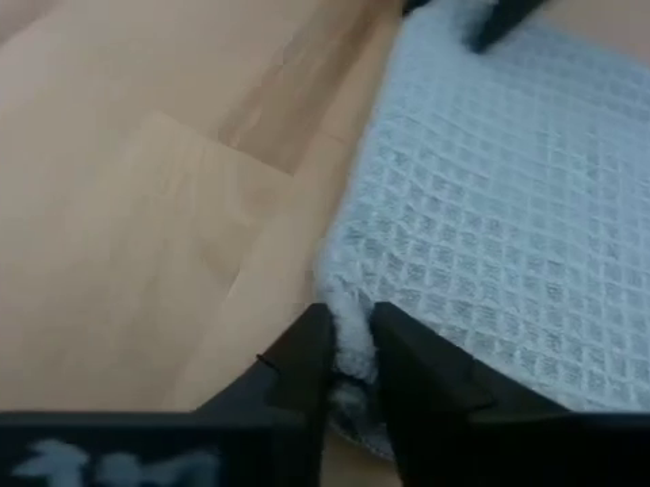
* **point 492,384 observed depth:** 7 cm
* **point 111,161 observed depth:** 12 cm
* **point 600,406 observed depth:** 12 cm
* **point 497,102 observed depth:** 17 cm
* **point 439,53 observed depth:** 17 cm
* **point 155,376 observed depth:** 10 cm
